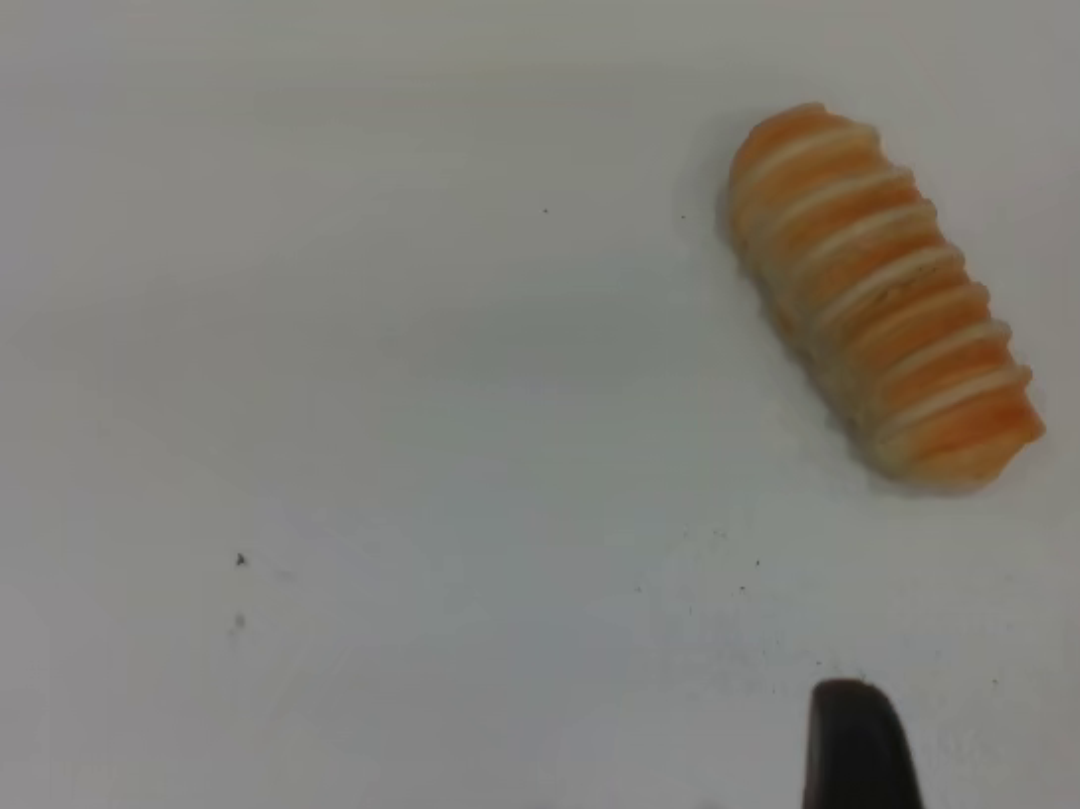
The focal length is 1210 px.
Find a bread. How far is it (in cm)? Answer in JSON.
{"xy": [874, 298], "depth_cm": 40.0}
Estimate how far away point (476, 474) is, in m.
0.415
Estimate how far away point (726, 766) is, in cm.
39.3
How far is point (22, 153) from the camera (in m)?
0.436
